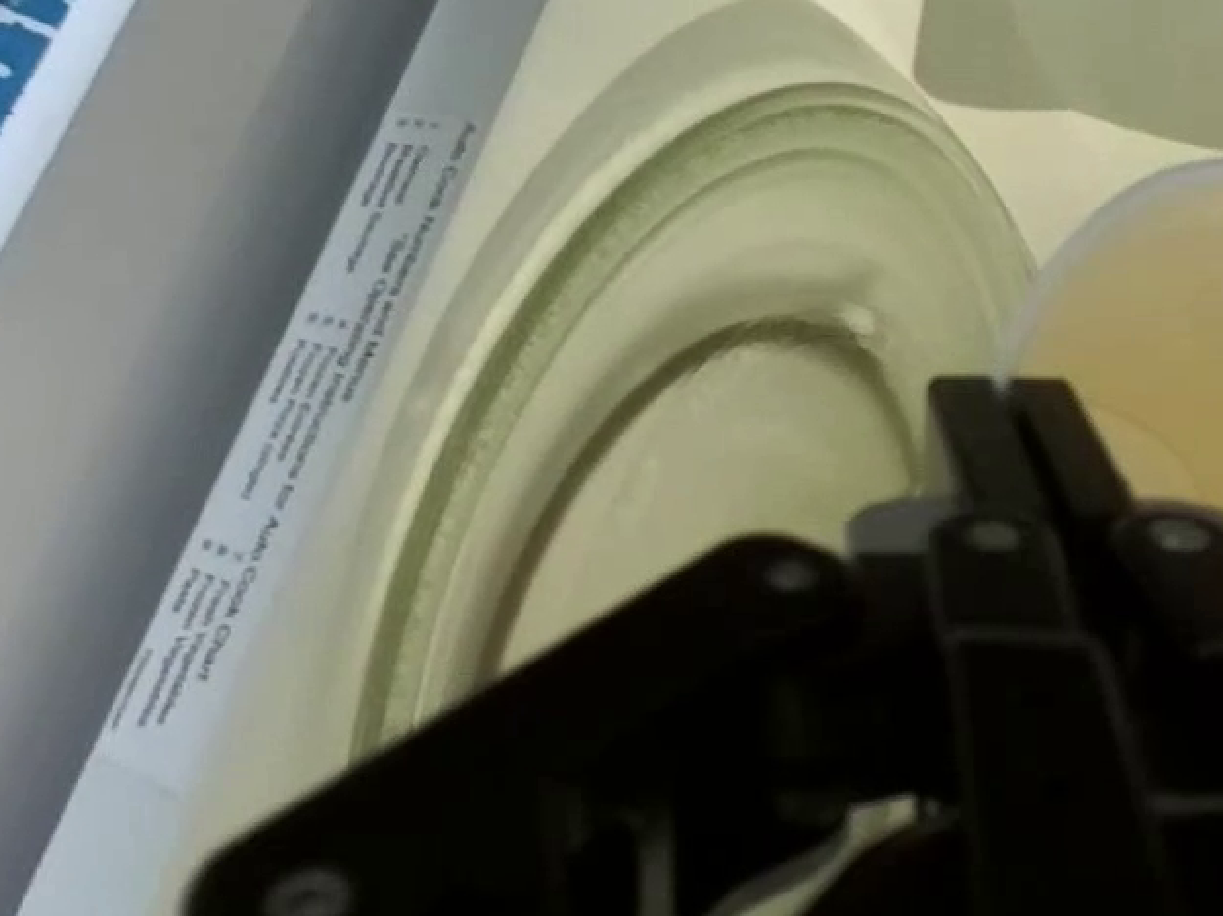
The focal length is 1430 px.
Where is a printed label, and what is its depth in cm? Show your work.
Location: (345, 320)
Endpoints: (138, 770), (439, 118)
Size in the image = √((439 - 138)² + (770 - 118)²) = 718 px
Physical size ≈ 12.2 cm
Distance from the camera = focal length × physical size / size in the image = 1430 × 12.2 / 718 = 24.3 cm
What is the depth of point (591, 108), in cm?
27.2
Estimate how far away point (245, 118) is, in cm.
26.7
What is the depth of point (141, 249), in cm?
25.4
